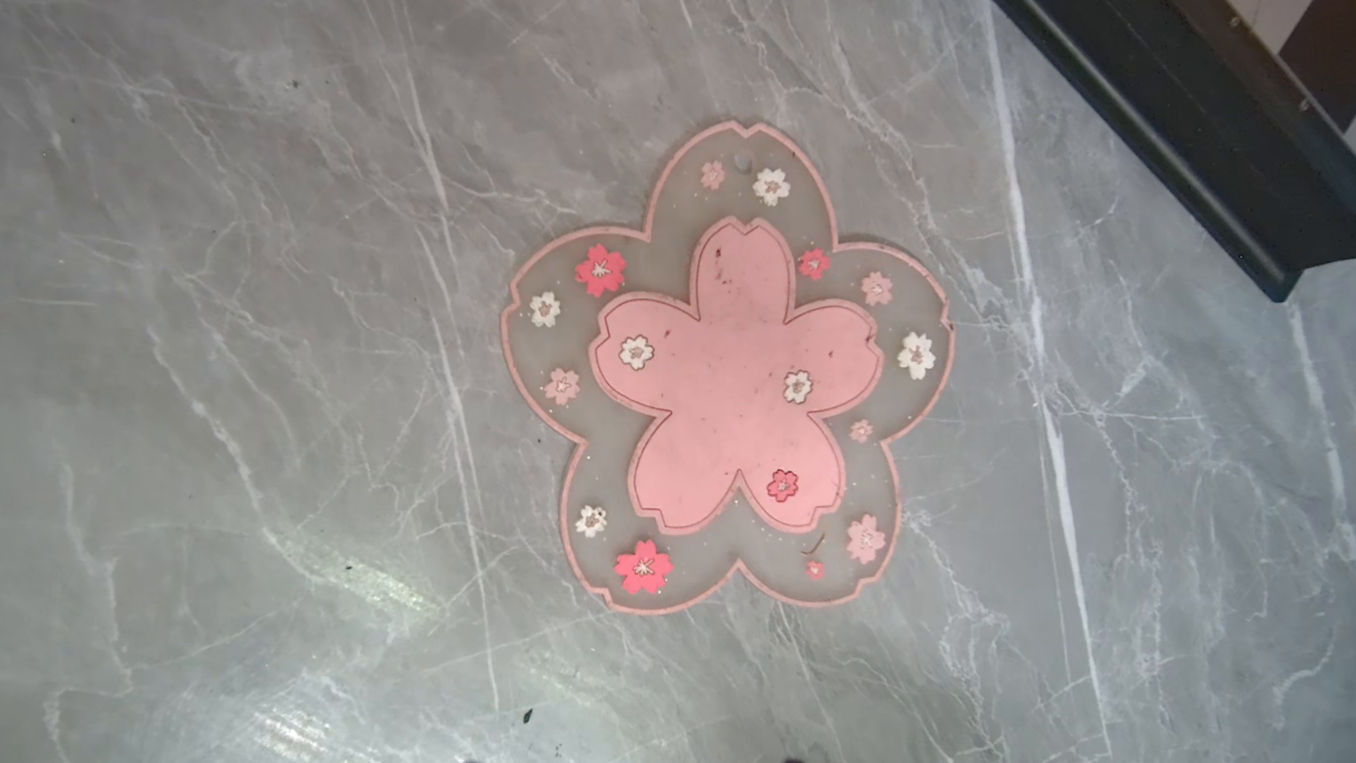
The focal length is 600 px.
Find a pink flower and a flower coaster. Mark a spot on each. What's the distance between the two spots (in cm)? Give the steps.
Pink flower: pixel (604, 269), depth: about 19.1 cm
Flower coaster: pixel (734, 353), depth: about 20.1 cm
Gap across the image: about 4.9 cm
Depth gap = 20.1 - 19.1 = 1.0 cm
Total distance = sqrt(gap across the image^2 + depth gap^2) = sqrt(4.9^2 + 1.0^2) = 5.0 cm
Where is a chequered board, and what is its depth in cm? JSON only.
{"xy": [1338, 3], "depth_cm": 18.9}
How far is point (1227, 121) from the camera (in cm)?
19.9
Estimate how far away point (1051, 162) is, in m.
0.218
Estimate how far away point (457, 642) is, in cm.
19.2
